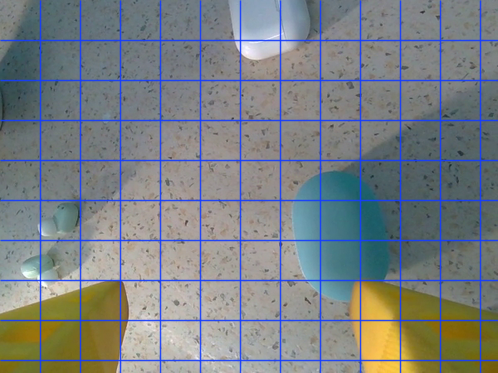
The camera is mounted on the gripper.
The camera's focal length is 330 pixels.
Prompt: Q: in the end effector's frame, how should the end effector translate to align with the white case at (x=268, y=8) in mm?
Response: Go 17 millimetres right and 77 millimetres up.

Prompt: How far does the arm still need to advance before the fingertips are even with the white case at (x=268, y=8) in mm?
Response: Still 136 millimetres.

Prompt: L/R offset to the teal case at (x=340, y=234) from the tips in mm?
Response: Should be 46 millimetres right.

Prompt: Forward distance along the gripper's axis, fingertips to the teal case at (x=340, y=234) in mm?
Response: Estimated 51 millimetres.

